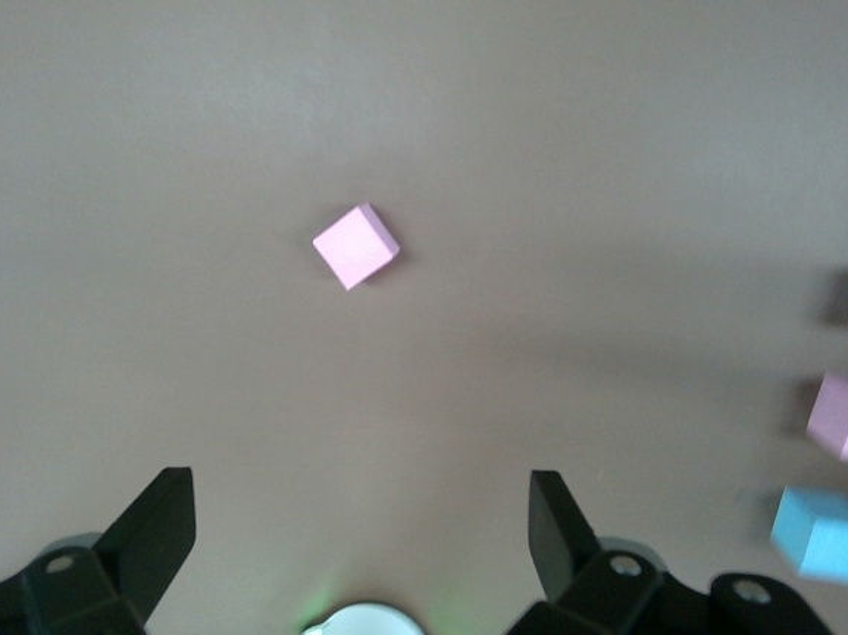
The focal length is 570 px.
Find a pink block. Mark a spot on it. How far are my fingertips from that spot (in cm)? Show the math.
Where the fingertips would meet: at (361, 503), depth: about 16.4 cm
Pink block: at (357, 244), depth: about 57.7 cm
Forward = object depth - fingertip depth = 57.7 - 16.4 = 41.3 cm
Right of the fingertips: about -2.9 cm
Down from the fingertips: about -10.7 cm
Straight-line distance = sqrt(forward^2 + right^2 + down^2) = sqrt(41.3^2 + (-2.9)^2 + (-10.7)^2) = 42.8 cm
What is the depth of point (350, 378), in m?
0.673
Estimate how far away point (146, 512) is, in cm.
12.6
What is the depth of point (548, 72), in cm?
57.4
